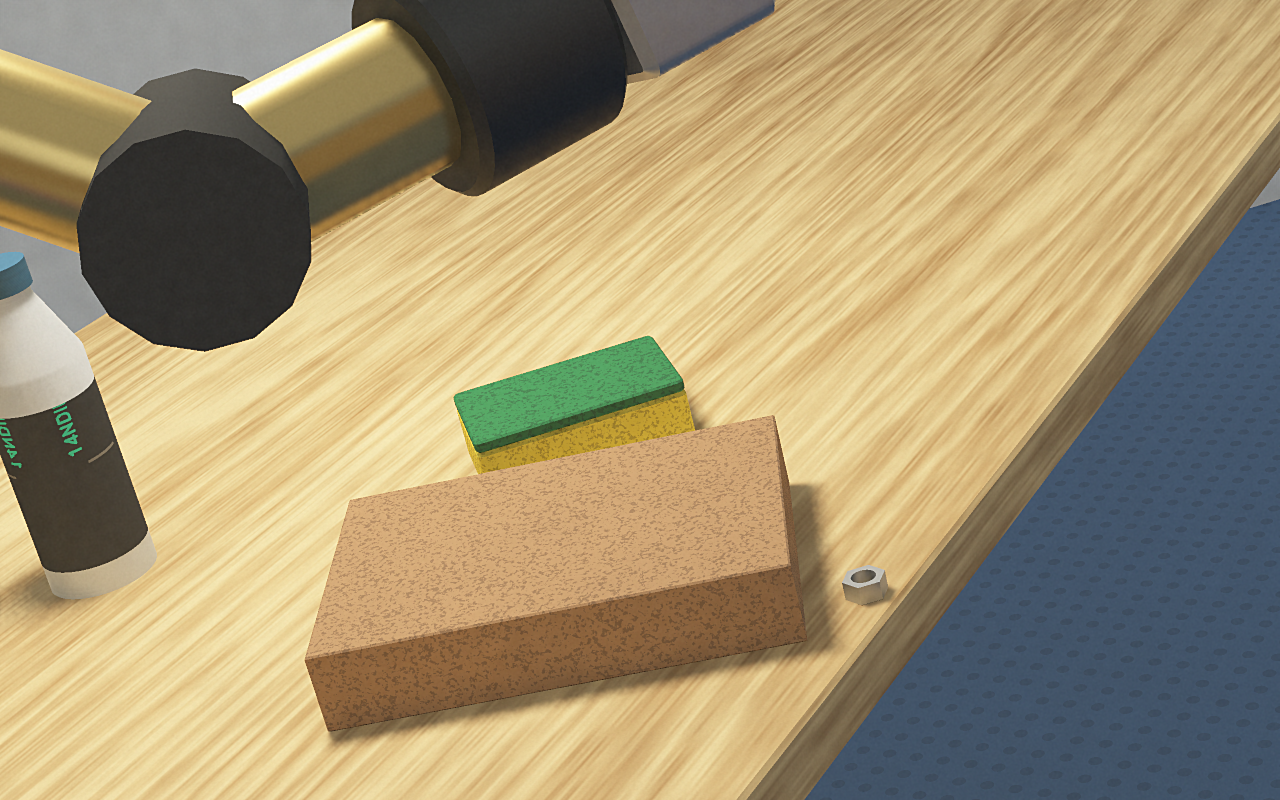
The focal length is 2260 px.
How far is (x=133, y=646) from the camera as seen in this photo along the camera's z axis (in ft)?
3.40

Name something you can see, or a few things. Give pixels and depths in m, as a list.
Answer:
- nut (865, 585): 0.918 m
- sponge (575, 407): 1.083 m

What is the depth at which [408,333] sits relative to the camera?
1322mm

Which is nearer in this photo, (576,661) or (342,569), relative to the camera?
(576,661)

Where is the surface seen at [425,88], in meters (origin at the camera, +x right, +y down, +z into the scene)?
(-0.058, -0.084, 0.611)

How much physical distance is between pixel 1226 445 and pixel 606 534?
7.018 feet

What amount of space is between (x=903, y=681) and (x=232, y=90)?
2.08m

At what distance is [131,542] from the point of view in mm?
1096

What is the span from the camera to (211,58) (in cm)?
318.3

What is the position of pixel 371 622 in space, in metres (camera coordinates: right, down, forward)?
(-0.110, 0.091, 0.925)

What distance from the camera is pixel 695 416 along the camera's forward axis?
1.13 m

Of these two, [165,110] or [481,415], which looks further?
[481,415]

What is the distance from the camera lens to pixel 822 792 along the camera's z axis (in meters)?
2.44

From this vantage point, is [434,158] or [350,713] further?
[350,713]

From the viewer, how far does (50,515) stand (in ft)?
3.53

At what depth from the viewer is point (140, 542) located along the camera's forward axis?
110.1cm

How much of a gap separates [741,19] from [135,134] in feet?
0.57

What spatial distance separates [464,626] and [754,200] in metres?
0.56
